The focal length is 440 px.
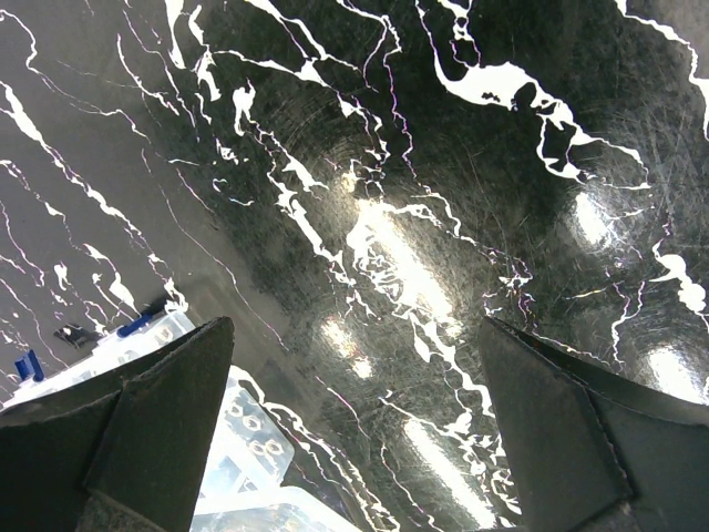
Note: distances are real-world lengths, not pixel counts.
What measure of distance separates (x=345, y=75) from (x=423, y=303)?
10.6 centimetres

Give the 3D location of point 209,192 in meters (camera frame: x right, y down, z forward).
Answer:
(-0.074, -0.039, 0.216)

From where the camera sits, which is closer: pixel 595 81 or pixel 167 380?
pixel 167 380

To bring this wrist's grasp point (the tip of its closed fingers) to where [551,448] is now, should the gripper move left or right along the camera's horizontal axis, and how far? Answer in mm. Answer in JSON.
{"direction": "right", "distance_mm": 44}

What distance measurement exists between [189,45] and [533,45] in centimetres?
13.7

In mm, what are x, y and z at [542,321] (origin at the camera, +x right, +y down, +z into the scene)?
(82, 23, 194)

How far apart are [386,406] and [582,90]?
0.184 metres

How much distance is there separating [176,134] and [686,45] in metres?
0.202

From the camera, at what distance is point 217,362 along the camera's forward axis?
0.133 m

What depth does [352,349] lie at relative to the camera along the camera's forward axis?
237 mm

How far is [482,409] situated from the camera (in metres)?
0.230

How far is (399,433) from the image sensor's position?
25.9 centimetres

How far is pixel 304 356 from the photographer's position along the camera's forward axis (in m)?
0.251

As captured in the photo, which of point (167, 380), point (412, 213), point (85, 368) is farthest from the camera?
point (85, 368)

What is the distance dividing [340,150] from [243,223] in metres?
0.067

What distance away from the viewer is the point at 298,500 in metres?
0.288

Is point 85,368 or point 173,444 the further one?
point 85,368

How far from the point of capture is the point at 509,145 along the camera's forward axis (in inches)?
6.43

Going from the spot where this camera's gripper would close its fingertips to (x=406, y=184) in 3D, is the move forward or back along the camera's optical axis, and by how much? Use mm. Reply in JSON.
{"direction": "forward", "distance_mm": 34}

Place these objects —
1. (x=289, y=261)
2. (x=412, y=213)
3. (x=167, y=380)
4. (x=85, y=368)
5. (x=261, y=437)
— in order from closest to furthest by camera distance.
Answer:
(x=167, y=380) < (x=412, y=213) < (x=289, y=261) < (x=85, y=368) < (x=261, y=437)

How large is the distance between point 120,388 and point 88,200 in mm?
202

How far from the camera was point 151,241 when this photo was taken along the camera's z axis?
0.244 metres

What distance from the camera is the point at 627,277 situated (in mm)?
173

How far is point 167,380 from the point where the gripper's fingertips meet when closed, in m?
0.066

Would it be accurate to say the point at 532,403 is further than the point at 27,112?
No

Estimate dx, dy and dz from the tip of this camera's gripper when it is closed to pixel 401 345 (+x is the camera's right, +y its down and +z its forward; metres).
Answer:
(0.024, 0.019, 0.076)

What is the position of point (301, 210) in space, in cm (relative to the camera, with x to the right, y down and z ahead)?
(-2.7, -2.9, 20.5)
